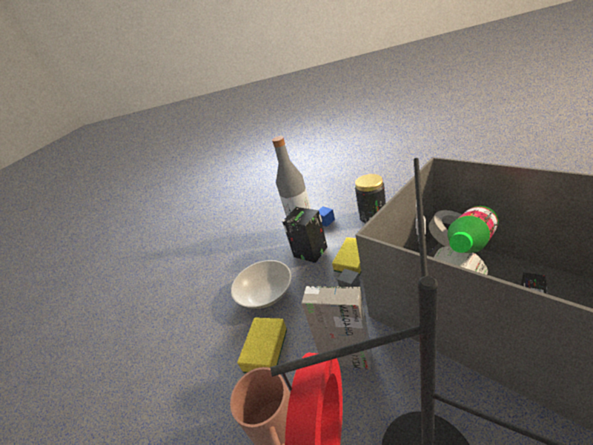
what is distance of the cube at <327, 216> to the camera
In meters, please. 0.924 m
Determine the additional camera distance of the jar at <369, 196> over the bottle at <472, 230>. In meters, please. 0.349 m
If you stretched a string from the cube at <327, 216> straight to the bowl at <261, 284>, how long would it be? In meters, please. 0.284 m
